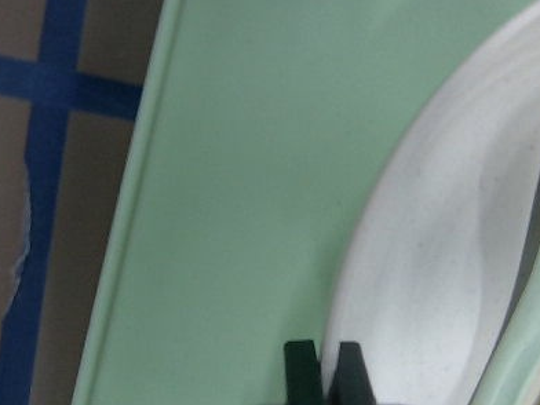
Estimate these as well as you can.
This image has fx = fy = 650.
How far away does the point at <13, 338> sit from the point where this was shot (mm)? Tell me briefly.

The estimated depth of the point at <13, 338> from the camera is 181 millimetres.

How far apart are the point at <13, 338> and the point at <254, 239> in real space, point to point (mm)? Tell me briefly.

As the crow flies, the point at <13, 338> to the point at <254, 239> is 75 millimetres.

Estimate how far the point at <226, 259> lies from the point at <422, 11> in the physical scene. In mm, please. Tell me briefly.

The estimated distance from the point at <226, 259> to the point at <422, 11> is 99 millimetres.

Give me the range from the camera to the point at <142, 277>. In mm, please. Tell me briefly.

The distance from the camera to the point at <142, 277> is 189 millimetres.

